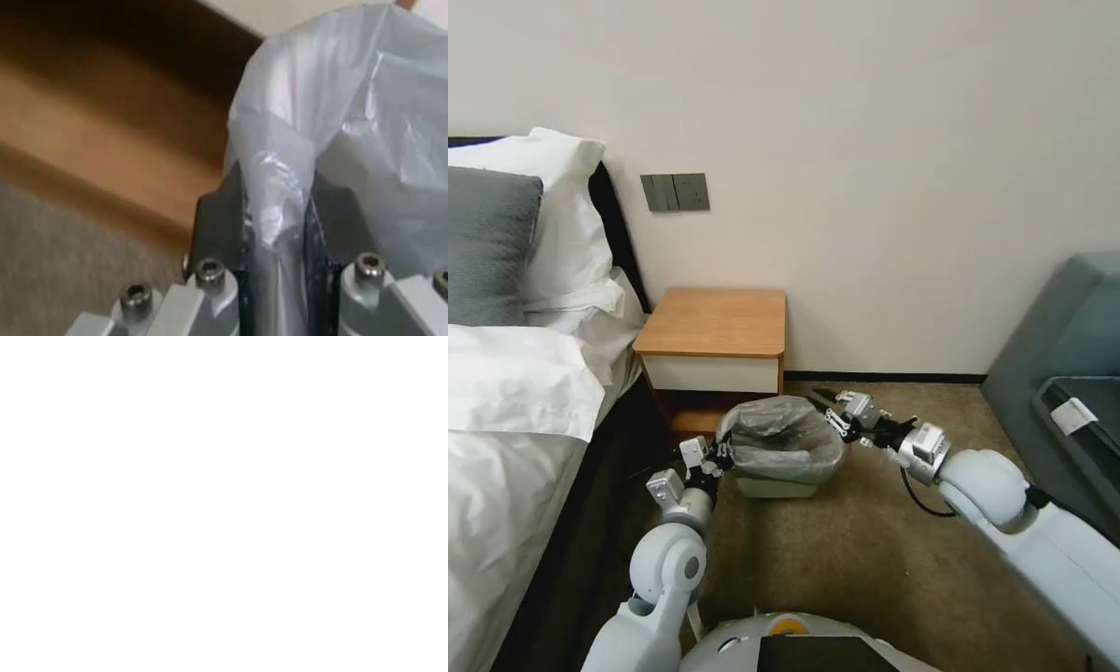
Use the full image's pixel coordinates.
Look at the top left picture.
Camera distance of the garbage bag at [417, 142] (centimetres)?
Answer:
around 16.2 centimetres
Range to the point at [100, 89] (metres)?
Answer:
around 0.529 metres
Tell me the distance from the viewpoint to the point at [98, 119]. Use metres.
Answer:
around 0.501 metres
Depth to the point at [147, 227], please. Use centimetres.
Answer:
around 50.1 centimetres
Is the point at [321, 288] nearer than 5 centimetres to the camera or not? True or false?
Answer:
false
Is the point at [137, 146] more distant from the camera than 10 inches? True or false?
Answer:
true
